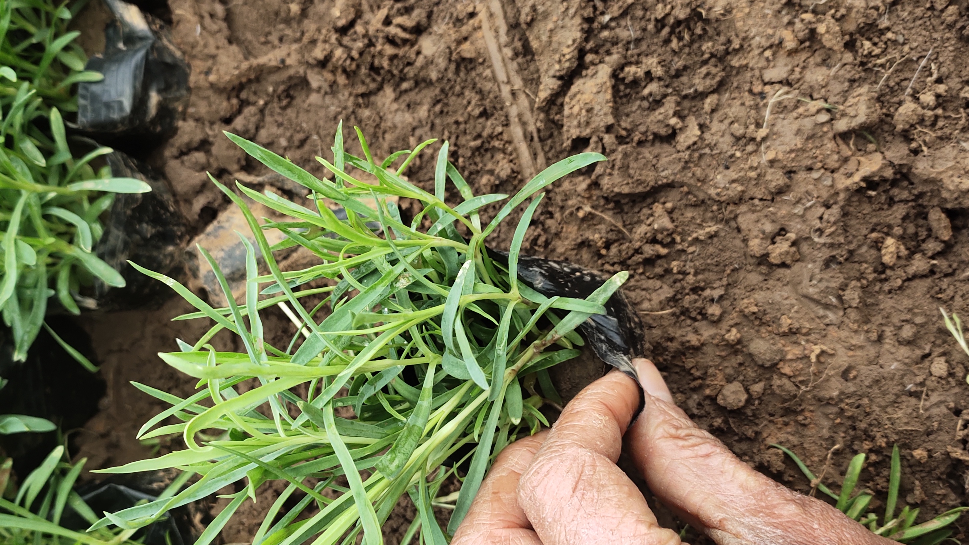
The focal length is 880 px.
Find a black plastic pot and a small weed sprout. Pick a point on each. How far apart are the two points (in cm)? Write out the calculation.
Black plastic pot: pixel (595, 329), depth ~ 22.3 cm
Small weed sprout: pixel (892, 508), depth ~ 22.6 cm
Difference in the image plane ~ 8.9 cm
Depth difference = 22.6 - 22.3 = 0.3 cm
Total distance = sqrt(difference in the image plane**2 + depth difference**2) = sqrt(8.9**2 + 0.3**2) = 8.9 cm
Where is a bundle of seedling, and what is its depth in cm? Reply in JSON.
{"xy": [370, 381], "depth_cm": 22.2}
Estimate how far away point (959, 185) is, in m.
0.222
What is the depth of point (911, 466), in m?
0.231
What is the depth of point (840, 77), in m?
0.230
